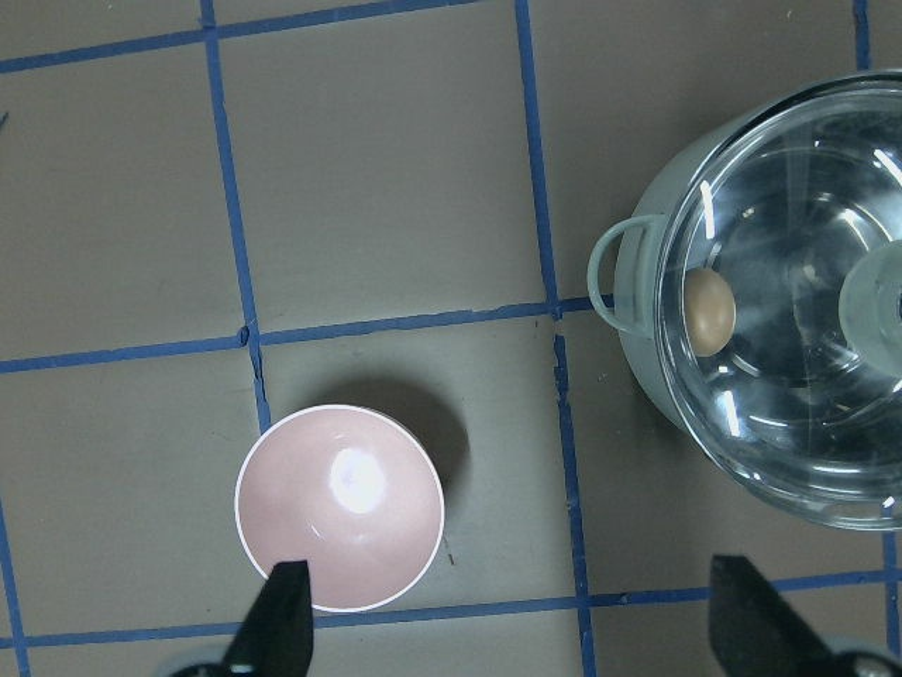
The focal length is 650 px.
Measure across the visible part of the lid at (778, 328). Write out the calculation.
Real size ≈ 22.6 cm
Edge pixels: (778, 103), (778, 504)
Apparent size = 504 − 103 = 401 px
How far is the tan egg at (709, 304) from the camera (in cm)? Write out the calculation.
Real size ≈ 5.7 cm
Edge pixels: (709, 268), (709, 356)
Apparent size = 356 − 268 = 88 px
Depth = focal length × real size / apparent size = 650 × 5.7 / 88 = 42.1 cm
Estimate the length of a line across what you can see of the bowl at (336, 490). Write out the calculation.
Real size ≈ 14.9 cm
Edge pixels: (251, 449), (430, 561)
Apparent size = √((430 − 251)² + (561 − 449)²) = 211 px
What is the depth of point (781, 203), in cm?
45.2
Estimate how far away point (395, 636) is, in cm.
53.9
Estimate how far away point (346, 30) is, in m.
0.497
